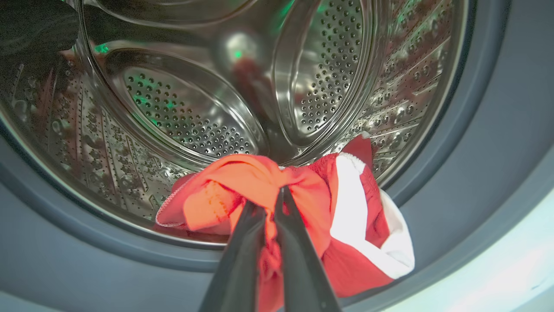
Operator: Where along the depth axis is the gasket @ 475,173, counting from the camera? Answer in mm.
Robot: 108 millimeters.
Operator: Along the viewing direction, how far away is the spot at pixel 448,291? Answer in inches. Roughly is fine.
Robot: 6 inches.
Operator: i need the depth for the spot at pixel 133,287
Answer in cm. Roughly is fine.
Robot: 14 centimeters.
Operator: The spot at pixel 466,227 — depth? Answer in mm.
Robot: 110 millimeters.
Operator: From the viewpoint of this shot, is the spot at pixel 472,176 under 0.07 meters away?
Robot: No.
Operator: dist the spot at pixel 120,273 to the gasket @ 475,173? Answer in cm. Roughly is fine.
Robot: 23 centimeters.
